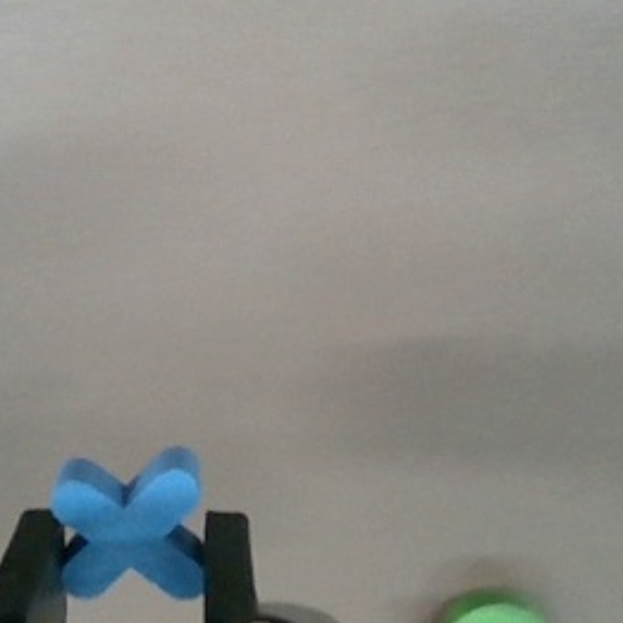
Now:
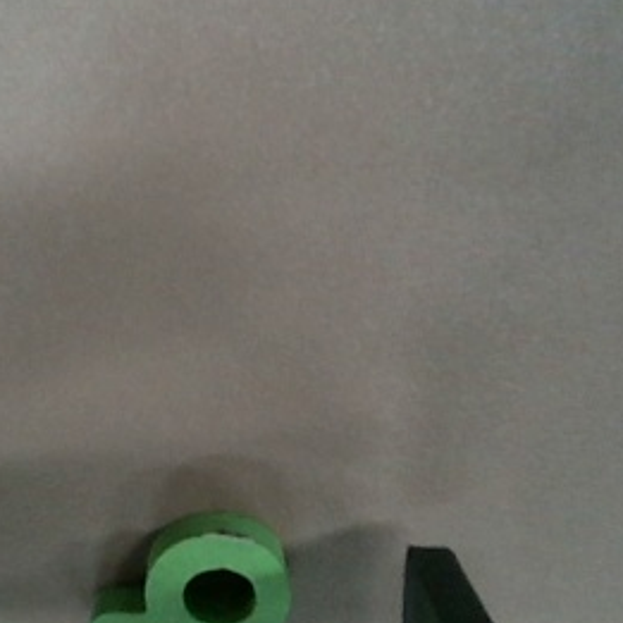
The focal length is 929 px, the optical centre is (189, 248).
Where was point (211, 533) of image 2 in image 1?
[498, 602]
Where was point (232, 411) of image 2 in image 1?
[521, 526]
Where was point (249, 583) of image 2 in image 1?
out of view
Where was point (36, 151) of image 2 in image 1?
[424, 351]
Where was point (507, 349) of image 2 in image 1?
out of view
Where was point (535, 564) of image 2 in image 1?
out of view
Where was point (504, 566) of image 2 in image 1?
out of view
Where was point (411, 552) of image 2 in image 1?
on the gripper
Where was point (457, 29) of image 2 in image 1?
out of view
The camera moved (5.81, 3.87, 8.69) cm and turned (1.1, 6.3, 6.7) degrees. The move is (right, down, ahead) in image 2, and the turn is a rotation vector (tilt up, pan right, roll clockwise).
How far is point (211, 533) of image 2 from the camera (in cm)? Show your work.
Same point in image 1: (498, 602)
Lens distortion: small
Corrected for the turn = (498, 602) rotated by (-1.1, -6.3, -6.7) degrees = (429, 579)
Shift in x = 429 - 211 = 218 px
Pixels from centre = 429 - 189 = 240 px
Depth = (focal length × move right - pixels from centre × move ahead) / shift = (929 × 5.81 - 240 × 8.69) / 218 = (5397.49 - 2085.6) / 218 = 3311.89 / 218 = 15.2 cm
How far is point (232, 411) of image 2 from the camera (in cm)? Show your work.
Same point in image 1: (521, 526)
Lens distortion: small
Corrected for the turn = (521, 526) rotated by (-1.1, -6.3, -6.7) degrees = (441, 502)
Shift in x = 441 - 232 = 209 px
Pixels from centre = 441 - 189 = 252 px
Depth = (focal length × move right - pixels from centre × move ahead) / shift = (929 × 5.81 - 252 × 8.69) / 209 = (5397.49 - 2189.88) / 209 = 3207.61 / 209 = 15.3 cm
